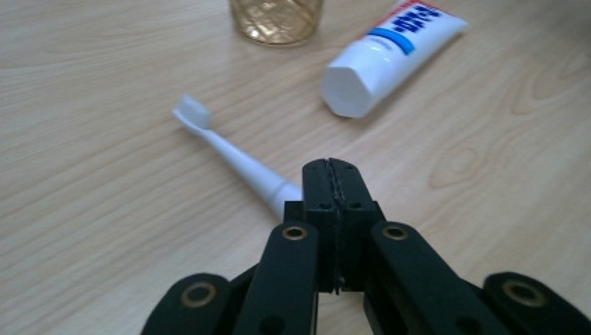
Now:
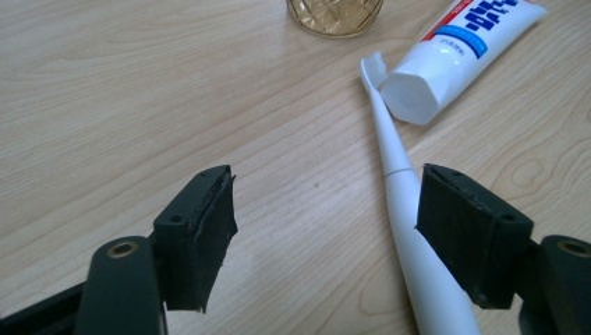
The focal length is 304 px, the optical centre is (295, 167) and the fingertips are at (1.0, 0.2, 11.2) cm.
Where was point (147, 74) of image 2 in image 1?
[85, 81]
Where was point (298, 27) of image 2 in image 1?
[243, 38]
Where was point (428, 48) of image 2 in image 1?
[359, 45]
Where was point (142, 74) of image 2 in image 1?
[81, 81]
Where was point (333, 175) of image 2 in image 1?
[275, 169]
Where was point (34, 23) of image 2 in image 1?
out of view
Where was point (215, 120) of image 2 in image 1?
[155, 122]
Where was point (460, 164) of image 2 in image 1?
[400, 154]
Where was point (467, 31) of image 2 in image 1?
[395, 33]
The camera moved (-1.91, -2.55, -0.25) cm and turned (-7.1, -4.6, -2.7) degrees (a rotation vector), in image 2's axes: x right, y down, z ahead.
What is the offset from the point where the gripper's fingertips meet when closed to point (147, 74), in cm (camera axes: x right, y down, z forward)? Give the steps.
Match in image 1: (85, 81)
Lens distortion: small
With the camera's turn undone = (85, 81) rotated by (7.1, 4.6, 2.7) degrees = (116, 35)
Parallax in y = 35 - 74 = -39 px
Pixels from centre = 35 - 167 = -132 px
Depth = (focal length * move down - pixels from centre * move ahead) / parallax = (304 * (-2.55) - (-132) * (-0.25)) / (-39) = (-775.2 - 33) / (-39) = -808.2 / (-39) = 20.7 cm
Right of the camera = (x - centre x) * depth / focal length = (147 - 295) * 20.7 / 304 = -10.1 cm
Down from the camera = (y - centre y) * depth / focal length = (74 - 167) * 20.7 / 304 = -6.3 cm
From the fingertips = (right, down, depth) - fingertips = (-10.1, -6.3, 20.7) - (1.0, 0.2, 11.2) = (-11.1, -6.5, 9.5) cm
Is that point where the fingertips would close? no
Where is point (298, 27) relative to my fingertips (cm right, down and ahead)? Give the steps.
Match in image 1: (243, 38)
Lens distortion: small
With the camera's turn undone = (243, 38) rotated by (7.1, 4.6, 2.7) degrees = (273, -9)
Parallax in y = -9 - 27 = -36 px
Pixels from centre = -9 - 167 = -176 px
Depth = (focal length * move down - pixels from centre * move ahead) / parallax = (304 * (-2.55) - (-176) * (-0.25)) / (-36) = (-775.2 - 44) / (-36) = -819.2 / (-36) = 22.8 cm
Right of the camera = (x - centre x) * depth / focal length = (298 - 295) * 22.8 / 304 = 0.2 cm
Down from the camera = (y - centre y) * depth / focal length = (27 - 167) * 22.8 / 304 = -10.5 cm
From the fingertips = (right, down, depth) - fingertips = (0.2, -10.5, 22.8) - (1.0, 0.2, 11.2) = (-0.8, -10.7, 11.6) cm
Is that point where the fingertips would close? no
